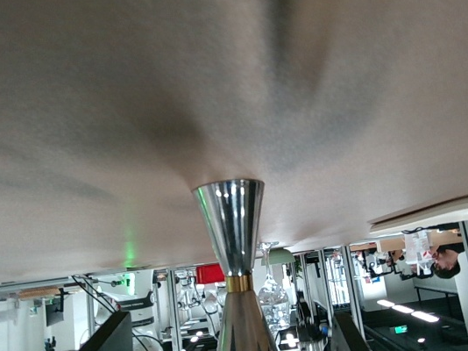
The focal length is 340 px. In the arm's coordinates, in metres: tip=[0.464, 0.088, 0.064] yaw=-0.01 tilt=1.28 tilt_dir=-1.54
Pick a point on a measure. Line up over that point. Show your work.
Measure: at (230, 226)
Spot straight below the gripper: (231, 332)
Gap right in the image ≈ 0.006 m
Gap up in the image ≈ -0.002 m
Image right, in the arm's axes = (cos(yaw), sin(yaw)) = (cos(-0.01), sin(-0.01)) = (1.000, -0.010)
Image up, in the arm's axes = (-sin(yaw), cos(yaw)) = (0.010, 1.000)
Move = gap right × image right + gap up × image up = 0.006 × (1.000, -0.010) + (-0.002) × (0.010, 1.000) = (0.006, -0.002) m
Target = tip + move = (0.464, 0.088) + (0.006, -0.002) = (0.470, 0.086) m
Length of the move = √(0.006² + (-0.002)²) = 0.006 m
Lined up before moving (within 0.02 m)? 0.006 < 0.02, so yes
